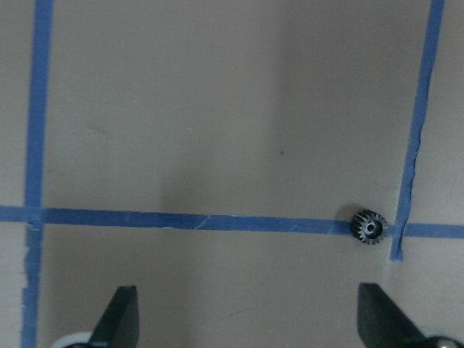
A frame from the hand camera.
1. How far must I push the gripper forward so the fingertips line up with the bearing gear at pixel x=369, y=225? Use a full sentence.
Depth-wise, along the approach, the bearing gear at pixel x=369, y=225 lies in front of the fingers by 6.7 cm.
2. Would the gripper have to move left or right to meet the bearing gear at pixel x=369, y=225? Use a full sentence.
The lateral correction needed for the bearing gear at pixel x=369, y=225 is to the right.
